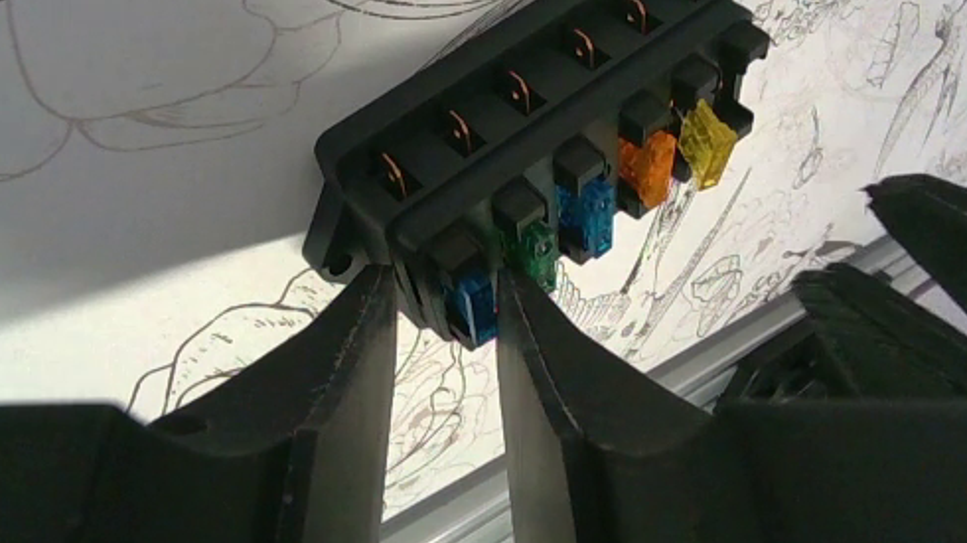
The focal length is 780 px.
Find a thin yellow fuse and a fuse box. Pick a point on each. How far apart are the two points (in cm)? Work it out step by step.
Thin yellow fuse: pixel (709, 141), depth ≈ 17.3 cm
Fuse box: pixel (563, 121), depth ≈ 14.7 cm
Difference in the image plane ≈ 3.7 cm
Depth difference = 17.3 − 14.7 = 2.6 cm
Straight-line distance = √(difference in the image plane² + depth difference²) = √(3.7² + 2.6²) = 4.5 cm
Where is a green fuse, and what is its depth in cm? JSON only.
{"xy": [533, 253], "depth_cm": 14.5}
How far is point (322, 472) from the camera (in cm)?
6.9
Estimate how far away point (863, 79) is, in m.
0.313
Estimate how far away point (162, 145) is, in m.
0.122
